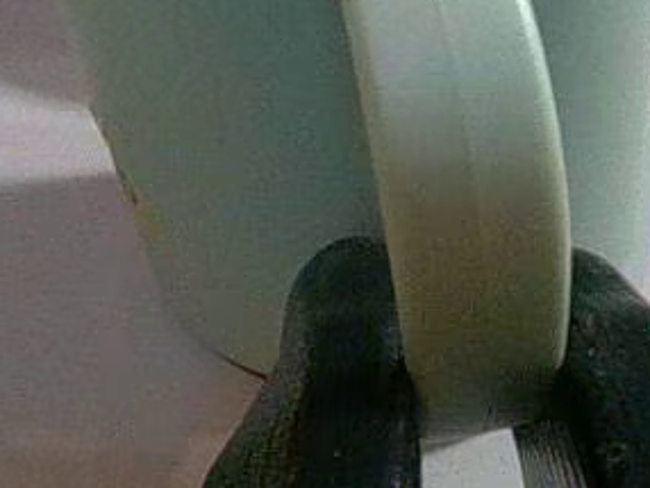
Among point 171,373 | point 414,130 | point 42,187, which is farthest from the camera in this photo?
point 42,187

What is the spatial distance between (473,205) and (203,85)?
1.85 inches

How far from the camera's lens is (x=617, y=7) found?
0.107 metres

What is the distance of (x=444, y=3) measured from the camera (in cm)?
6.6

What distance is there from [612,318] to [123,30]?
64mm

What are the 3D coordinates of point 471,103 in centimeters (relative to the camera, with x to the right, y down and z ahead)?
(1.0, -1.0, 6.3)

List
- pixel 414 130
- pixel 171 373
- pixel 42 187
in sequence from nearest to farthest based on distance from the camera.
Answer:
1. pixel 414 130
2. pixel 171 373
3. pixel 42 187

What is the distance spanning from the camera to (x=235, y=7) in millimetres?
94

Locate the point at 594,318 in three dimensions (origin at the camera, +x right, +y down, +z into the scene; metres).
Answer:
(0.022, 0.006, 0.074)

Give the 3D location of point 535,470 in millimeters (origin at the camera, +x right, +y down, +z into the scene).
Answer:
(19, 21, 82)

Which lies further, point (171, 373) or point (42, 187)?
point (42, 187)

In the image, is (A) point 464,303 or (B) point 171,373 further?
(B) point 171,373

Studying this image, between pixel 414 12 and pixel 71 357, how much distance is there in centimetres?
10.1

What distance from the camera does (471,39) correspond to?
0.064 meters

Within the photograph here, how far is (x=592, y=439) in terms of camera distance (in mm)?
65

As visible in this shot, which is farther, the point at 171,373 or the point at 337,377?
the point at 171,373

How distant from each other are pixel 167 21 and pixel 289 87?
16mm

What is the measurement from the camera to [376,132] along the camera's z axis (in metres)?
0.066

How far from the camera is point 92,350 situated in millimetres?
150

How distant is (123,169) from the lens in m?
0.127

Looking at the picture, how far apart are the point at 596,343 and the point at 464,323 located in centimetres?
1.1

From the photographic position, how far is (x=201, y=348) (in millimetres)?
147

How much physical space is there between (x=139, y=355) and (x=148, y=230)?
25 mm
